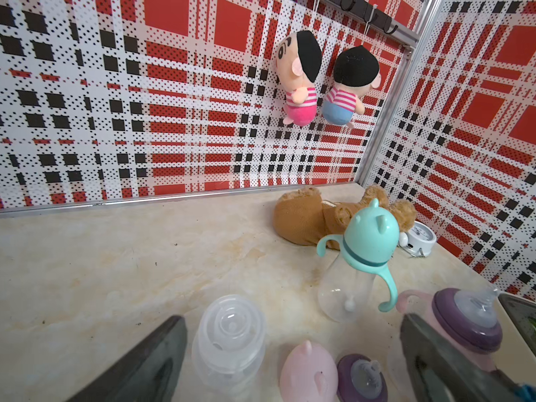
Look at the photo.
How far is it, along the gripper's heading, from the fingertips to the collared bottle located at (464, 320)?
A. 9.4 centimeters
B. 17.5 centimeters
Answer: A.
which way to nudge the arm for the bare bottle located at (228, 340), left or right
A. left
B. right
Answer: A.
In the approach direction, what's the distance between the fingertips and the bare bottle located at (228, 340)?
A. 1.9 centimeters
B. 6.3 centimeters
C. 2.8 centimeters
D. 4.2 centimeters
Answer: D.
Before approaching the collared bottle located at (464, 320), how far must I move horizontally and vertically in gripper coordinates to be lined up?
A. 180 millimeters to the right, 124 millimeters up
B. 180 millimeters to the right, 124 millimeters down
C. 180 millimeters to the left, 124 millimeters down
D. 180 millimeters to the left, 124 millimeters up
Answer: B.
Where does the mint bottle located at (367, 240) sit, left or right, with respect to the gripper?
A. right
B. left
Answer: A.
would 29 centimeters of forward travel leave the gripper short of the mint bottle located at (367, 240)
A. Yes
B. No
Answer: B.
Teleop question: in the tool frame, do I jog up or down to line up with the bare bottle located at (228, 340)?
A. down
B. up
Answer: A.
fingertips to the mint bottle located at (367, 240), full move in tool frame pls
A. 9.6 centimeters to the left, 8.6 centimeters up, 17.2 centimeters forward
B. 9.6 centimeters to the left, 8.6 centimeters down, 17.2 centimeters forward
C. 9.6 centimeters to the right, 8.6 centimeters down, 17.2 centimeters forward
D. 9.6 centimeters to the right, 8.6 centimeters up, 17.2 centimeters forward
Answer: C.
